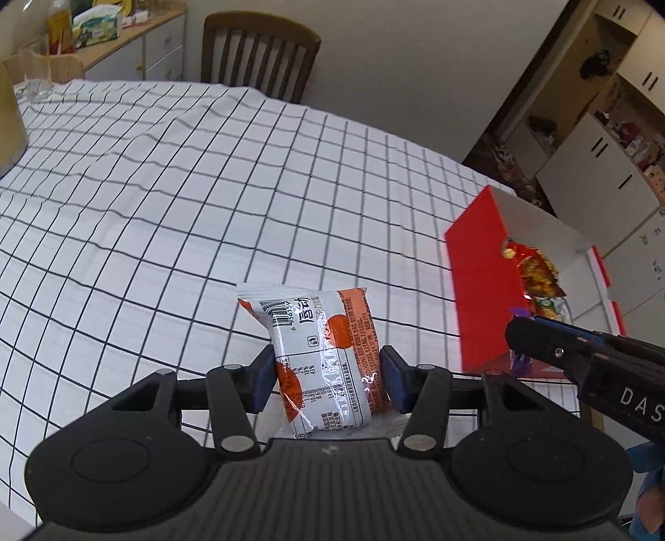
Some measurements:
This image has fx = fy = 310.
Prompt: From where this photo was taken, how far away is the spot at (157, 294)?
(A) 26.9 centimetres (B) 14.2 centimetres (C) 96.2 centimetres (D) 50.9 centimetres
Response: (A) 26.9 centimetres

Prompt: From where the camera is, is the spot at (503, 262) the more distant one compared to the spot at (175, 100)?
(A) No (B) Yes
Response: (A) No

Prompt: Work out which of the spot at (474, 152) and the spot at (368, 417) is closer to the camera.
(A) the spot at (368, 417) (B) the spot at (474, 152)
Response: (A) the spot at (368, 417)

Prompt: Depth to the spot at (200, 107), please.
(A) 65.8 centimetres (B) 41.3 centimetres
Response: (B) 41.3 centimetres

